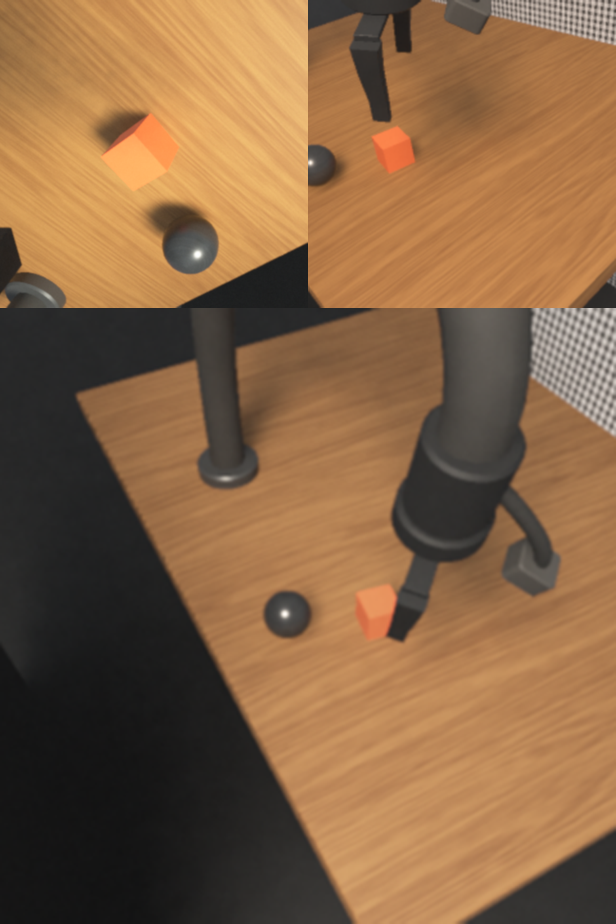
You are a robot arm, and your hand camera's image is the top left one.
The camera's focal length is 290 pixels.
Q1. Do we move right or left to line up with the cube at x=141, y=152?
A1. The cube at x=141, y=152 lies to the gripper's left.

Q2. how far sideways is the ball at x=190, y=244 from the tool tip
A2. The left/right displacement of the ball at x=190, y=244 relative to the tool tip is 0.7 centimetres right.

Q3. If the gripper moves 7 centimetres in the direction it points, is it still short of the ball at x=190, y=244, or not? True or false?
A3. True

